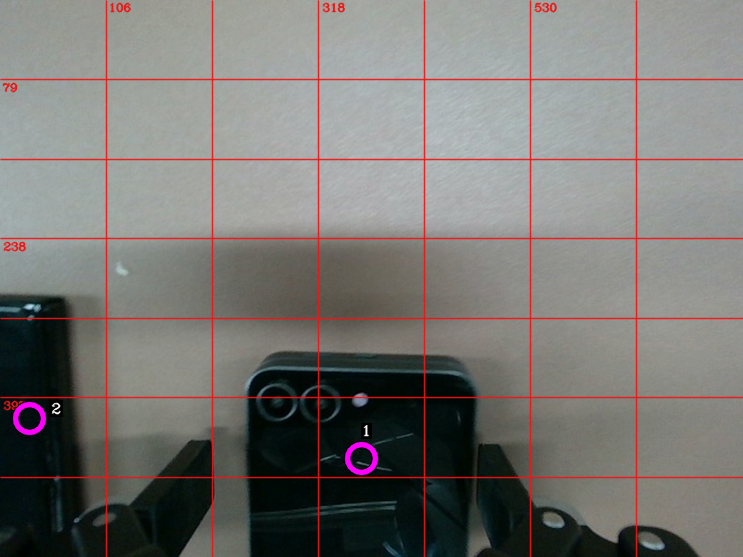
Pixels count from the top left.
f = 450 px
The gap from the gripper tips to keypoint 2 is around 0.103 m.
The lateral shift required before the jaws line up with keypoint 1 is 0.006 m right.
